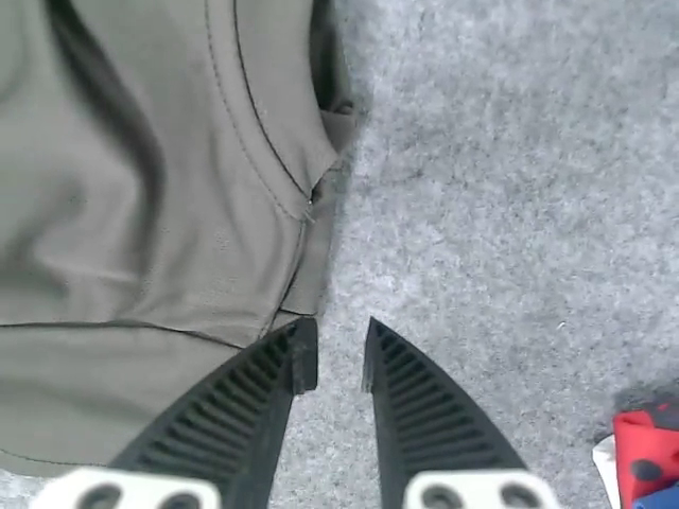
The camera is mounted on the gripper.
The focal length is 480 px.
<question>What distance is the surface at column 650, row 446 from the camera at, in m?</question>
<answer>Looks like 0.180 metres.</answer>
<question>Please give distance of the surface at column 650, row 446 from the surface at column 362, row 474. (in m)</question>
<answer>approx 0.115 metres</answer>
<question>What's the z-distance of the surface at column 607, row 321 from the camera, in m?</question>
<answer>The depth is 0.185 metres.</answer>
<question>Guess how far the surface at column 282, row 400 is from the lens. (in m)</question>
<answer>Around 0.107 metres.</answer>
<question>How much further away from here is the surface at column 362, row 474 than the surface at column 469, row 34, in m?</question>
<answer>It's 0.062 metres deeper.</answer>
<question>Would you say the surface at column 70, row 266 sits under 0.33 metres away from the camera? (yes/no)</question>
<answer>yes</answer>
